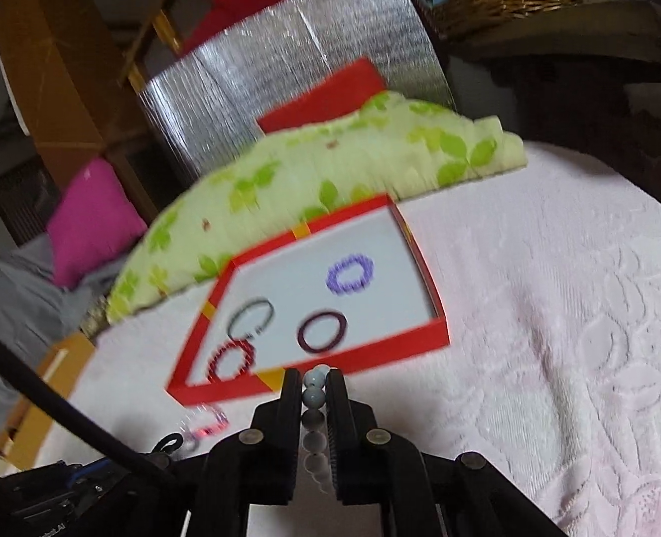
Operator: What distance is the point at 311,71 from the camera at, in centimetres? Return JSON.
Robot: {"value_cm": 83.4}
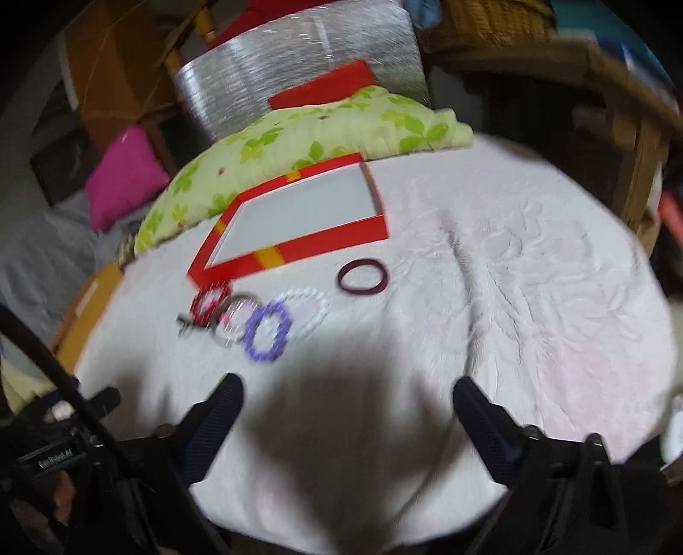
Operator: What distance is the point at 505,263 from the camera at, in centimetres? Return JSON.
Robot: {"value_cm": 21.9}
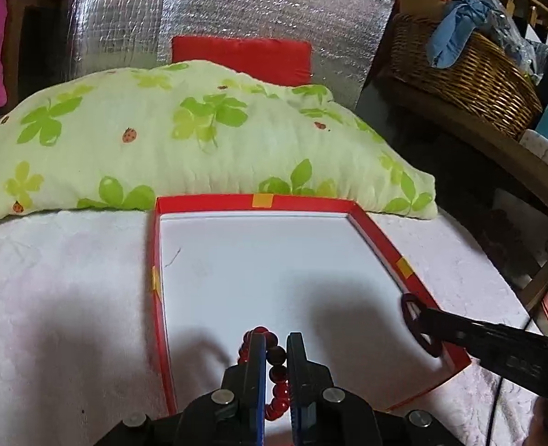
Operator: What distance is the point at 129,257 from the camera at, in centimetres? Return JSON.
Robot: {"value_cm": 25.2}
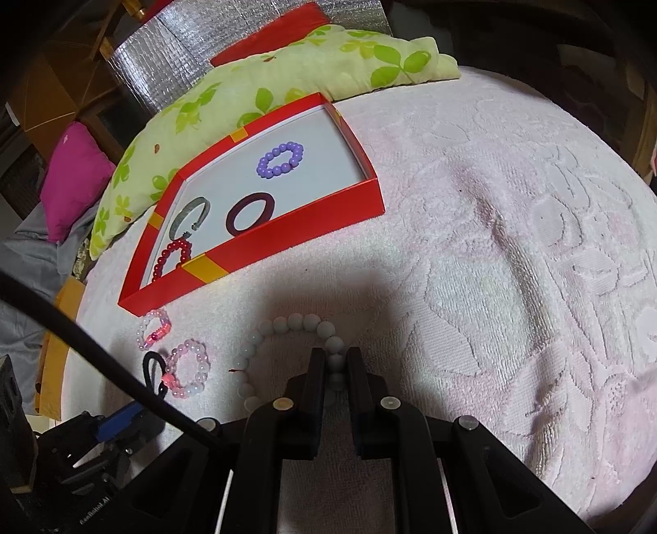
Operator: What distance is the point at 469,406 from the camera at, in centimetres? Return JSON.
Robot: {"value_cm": 9.3}
